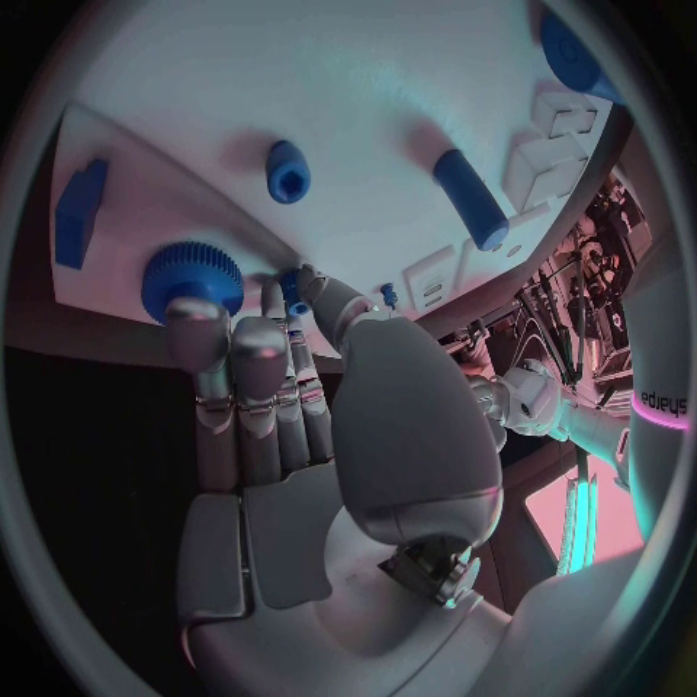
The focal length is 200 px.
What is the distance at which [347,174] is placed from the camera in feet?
0.223

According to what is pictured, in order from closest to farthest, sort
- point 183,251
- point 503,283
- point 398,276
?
point 183,251 < point 398,276 < point 503,283

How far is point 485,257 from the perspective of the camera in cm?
17.6

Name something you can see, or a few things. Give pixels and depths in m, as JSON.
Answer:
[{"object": "blue gear", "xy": [190, 275], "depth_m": 0.077}]

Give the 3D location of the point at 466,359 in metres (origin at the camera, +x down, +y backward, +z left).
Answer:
(0.084, -1.578, -1.131)

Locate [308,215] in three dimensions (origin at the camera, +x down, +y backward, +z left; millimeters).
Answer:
(-48, -81, 16)

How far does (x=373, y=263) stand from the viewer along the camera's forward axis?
5.57 inches

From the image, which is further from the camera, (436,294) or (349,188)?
(436,294)

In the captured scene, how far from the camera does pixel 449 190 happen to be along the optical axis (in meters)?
0.067

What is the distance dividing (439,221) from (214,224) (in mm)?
138

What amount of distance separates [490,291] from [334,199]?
41.8 cm

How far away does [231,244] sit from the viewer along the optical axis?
0.086 m

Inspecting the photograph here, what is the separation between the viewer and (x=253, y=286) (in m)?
0.120

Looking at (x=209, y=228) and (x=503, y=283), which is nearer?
(x=209, y=228)

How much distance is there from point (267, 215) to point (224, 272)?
3.7 centimetres

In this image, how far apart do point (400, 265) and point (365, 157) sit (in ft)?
0.342

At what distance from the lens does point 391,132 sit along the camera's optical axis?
0.175ft

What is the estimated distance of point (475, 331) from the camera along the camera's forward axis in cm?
132.0
